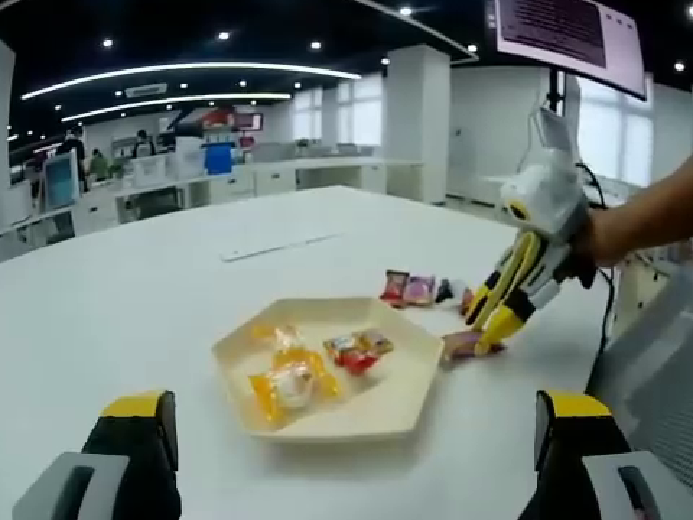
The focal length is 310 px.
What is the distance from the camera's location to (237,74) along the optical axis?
506.9 centimetres

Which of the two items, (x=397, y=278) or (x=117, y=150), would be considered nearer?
(x=397, y=278)

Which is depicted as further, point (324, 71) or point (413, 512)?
point (324, 71)

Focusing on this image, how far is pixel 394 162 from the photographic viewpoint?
3.504 meters

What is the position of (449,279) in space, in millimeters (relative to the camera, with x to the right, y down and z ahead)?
(172, 32, 490)

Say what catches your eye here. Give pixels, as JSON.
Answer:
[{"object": "tray", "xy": [409, 406]}]

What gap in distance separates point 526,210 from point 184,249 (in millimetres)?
664

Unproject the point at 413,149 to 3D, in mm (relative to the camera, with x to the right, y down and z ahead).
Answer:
(929, -1537, 3983)

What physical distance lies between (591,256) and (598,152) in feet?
13.891

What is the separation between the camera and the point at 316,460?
19.3 centimetres

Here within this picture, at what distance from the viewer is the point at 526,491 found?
147mm

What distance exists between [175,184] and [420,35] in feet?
12.761

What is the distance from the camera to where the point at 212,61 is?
404.8 centimetres

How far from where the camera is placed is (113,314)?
361 millimetres

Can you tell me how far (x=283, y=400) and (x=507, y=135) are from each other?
4825mm

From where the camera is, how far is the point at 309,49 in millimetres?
4255

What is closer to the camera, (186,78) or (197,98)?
(186,78)

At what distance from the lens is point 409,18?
274.7 cm
